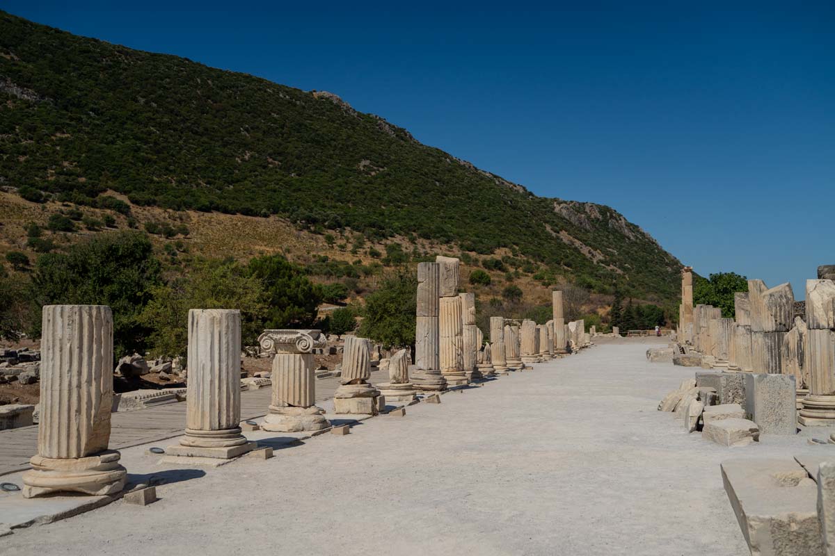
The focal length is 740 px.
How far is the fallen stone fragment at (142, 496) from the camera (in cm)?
693.8
